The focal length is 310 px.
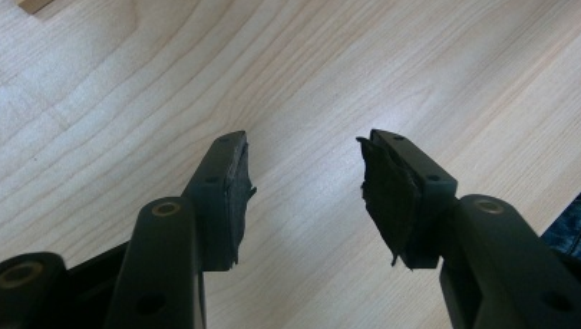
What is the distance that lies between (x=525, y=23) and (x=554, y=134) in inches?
2.89

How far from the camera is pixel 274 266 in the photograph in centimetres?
16.5

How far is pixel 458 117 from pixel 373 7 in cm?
8.1

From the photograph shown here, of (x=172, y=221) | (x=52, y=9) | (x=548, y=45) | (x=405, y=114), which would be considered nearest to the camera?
(x=172, y=221)

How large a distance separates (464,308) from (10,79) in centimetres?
18.9

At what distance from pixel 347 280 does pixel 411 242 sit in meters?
0.102

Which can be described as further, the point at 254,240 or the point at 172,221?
the point at 254,240

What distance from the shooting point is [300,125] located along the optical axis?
166mm

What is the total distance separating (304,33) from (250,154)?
7.0 centimetres

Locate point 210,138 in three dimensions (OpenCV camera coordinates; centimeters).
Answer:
(-4.0, -1.3, 15.6)

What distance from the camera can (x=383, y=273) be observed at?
17.9cm

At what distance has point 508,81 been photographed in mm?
194

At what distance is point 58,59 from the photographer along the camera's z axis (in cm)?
14.0

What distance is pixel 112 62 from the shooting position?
0.145 meters

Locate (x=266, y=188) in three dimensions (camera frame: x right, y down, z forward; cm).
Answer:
(-1.3, 1.3, 16.3)

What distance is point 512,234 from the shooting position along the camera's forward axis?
0.211ft

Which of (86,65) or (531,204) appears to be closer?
(86,65)

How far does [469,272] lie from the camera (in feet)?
0.221

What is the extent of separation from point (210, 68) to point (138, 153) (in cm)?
5.4

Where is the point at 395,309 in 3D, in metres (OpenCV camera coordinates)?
(0.061, 0.085, 0.182)

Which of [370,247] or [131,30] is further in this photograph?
[370,247]

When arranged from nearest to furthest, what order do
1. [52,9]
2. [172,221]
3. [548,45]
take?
[172,221]
[52,9]
[548,45]

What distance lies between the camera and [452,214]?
3.01 inches
